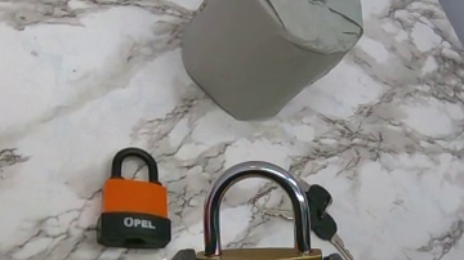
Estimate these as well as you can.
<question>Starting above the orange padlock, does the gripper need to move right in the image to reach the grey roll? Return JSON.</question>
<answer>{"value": "yes"}</answer>
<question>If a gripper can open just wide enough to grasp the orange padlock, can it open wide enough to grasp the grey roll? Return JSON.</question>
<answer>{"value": "no"}</answer>
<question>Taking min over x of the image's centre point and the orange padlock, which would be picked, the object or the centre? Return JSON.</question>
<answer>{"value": "the object"}</answer>
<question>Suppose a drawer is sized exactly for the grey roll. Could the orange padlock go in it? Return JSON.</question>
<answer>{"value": "yes"}</answer>
